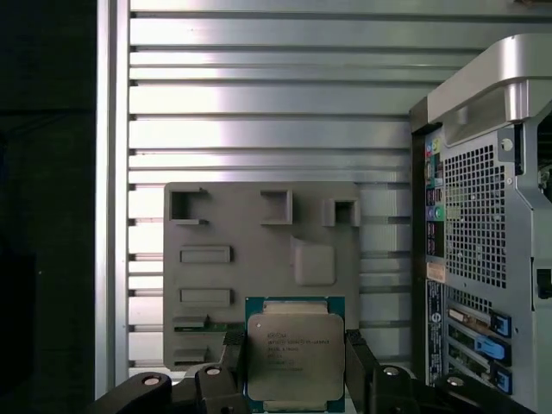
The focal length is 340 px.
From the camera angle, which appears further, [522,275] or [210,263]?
[210,263]

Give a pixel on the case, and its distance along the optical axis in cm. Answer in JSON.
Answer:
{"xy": [474, 216], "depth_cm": 29.3}

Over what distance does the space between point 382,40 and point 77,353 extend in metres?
1.338

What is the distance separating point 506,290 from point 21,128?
4.810ft

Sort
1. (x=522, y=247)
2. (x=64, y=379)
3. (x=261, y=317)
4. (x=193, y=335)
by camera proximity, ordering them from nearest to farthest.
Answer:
(x=261, y=317), (x=522, y=247), (x=193, y=335), (x=64, y=379)

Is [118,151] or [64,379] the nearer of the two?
[118,151]

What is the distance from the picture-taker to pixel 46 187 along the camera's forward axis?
1.207m

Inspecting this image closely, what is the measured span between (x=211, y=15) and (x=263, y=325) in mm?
375

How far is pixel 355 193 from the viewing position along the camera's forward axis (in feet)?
1.277

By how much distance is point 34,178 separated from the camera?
47.50 inches

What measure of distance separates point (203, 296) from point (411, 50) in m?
0.369

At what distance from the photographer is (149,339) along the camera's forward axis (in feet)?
1.260

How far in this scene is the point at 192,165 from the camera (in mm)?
391

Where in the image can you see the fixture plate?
(260, 224)

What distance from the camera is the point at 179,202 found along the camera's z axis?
0.368 meters

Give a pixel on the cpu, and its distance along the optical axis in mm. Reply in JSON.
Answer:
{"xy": [292, 346], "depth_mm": 149}

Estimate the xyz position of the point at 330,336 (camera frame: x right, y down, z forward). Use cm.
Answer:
(2.5, 5.5, 14.9)

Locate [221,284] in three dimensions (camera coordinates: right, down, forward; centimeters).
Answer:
(-5.9, 8.2, 38.1)

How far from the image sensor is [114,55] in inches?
15.34

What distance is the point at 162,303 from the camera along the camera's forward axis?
384 mm
